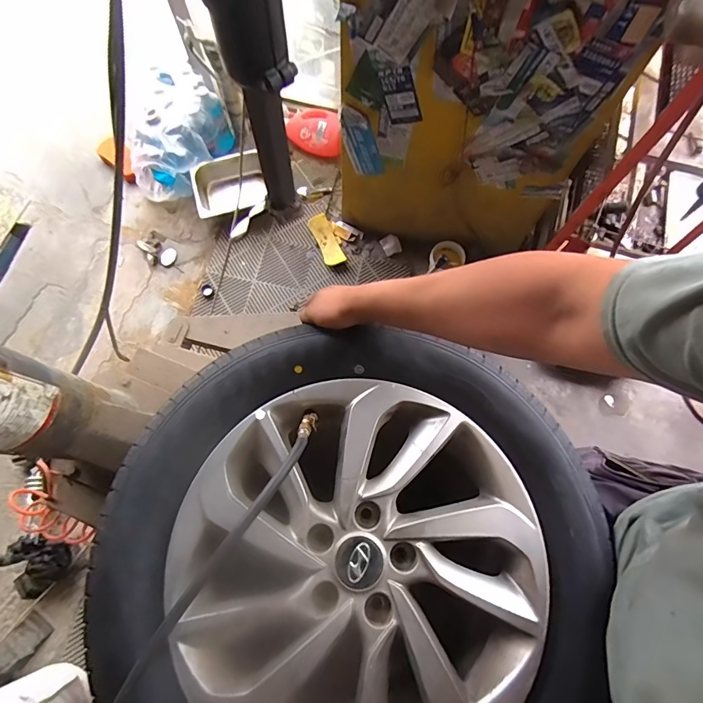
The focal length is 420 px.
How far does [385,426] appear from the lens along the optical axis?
1.850ft

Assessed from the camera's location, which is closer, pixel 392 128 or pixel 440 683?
pixel 440 683

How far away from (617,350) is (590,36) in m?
0.970

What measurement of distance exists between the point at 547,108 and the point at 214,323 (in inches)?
41.10

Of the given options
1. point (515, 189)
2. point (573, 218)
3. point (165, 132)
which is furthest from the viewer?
point (165, 132)

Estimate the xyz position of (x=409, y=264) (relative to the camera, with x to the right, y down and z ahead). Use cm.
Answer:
(22.3, -33.2, 158.3)

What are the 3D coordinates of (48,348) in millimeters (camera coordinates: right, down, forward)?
(-1152, -11, 1576)

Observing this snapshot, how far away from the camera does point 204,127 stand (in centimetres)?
165.4

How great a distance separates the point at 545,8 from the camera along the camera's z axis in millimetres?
877

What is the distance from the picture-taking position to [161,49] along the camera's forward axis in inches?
69.80

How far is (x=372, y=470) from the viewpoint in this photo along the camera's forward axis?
555 millimetres

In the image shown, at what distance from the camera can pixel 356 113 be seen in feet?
3.928

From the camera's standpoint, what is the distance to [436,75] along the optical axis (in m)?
1.045

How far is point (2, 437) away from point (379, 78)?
3.719 ft

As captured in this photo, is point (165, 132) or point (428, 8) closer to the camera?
point (428, 8)

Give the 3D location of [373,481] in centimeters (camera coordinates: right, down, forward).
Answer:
(2.9, 17.2, 54.9)

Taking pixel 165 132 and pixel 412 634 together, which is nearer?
pixel 412 634

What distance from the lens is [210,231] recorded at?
1688 millimetres

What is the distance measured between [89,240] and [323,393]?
163.2cm

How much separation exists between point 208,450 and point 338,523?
192mm

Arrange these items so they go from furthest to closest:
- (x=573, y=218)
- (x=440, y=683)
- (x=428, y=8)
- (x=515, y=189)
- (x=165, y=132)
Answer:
(x=165, y=132) > (x=515, y=189) > (x=573, y=218) > (x=428, y=8) > (x=440, y=683)

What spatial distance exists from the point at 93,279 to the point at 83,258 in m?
0.122

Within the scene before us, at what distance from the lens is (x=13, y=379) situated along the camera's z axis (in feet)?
1.899
